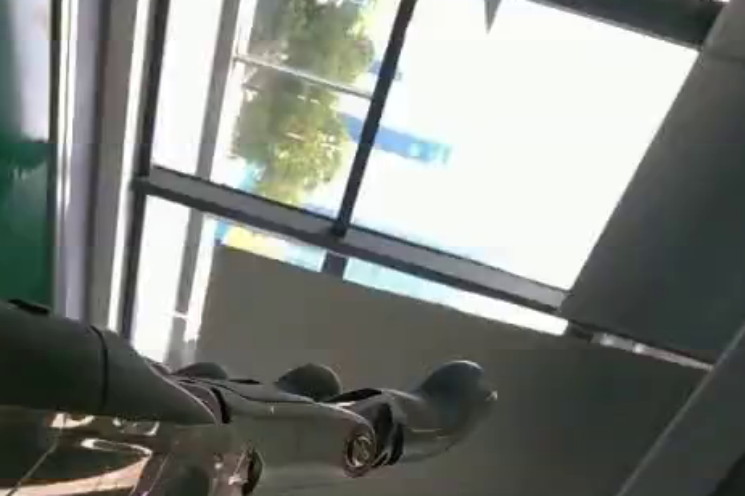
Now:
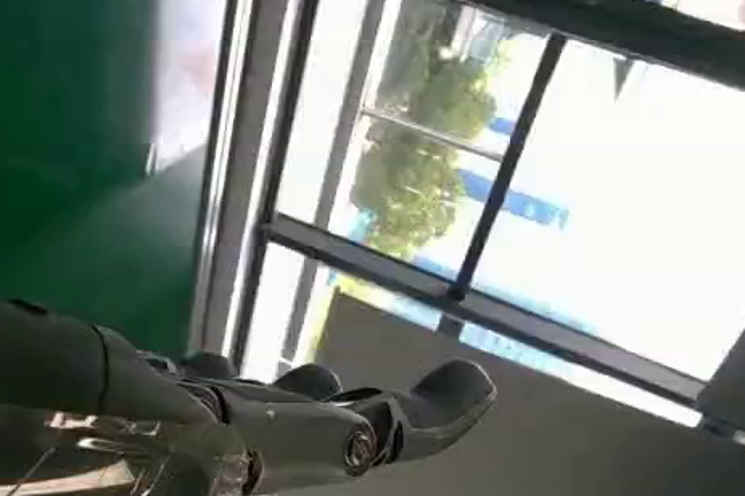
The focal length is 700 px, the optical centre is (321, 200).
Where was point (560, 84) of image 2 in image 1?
[426, 20]
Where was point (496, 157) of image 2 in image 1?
[369, 96]
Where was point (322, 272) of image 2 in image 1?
[209, 225]
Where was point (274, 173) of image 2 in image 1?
[146, 125]
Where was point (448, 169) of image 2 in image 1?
[331, 114]
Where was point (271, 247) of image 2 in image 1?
[150, 201]
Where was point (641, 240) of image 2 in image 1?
[509, 168]
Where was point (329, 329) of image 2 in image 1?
[216, 279]
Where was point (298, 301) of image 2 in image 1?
[187, 257]
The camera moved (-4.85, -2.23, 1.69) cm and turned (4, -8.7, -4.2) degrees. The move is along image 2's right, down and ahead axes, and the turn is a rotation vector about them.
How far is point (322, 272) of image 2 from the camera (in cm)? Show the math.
In image 1: (209, 225)
Lens distortion: small
Without the rotation = (209, 225) rotated by (-4, 8.7, 4.2) degrees = (313, 269)
Parallax in x = 313 - 322 = -9 px, too small to triangulate
Depth by eye ~ 328.5 cm
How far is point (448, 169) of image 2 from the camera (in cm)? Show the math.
In image 1: (331, 114)
Lens distortion: small
Without the rotation = (331, 114) rotated by (-4, 8.7, 4.2) degrees = (443, 167)
Parallax in x = 443 - 448 = -5 px, too small to triangulate
Depth by eye ~ 298.1 cm
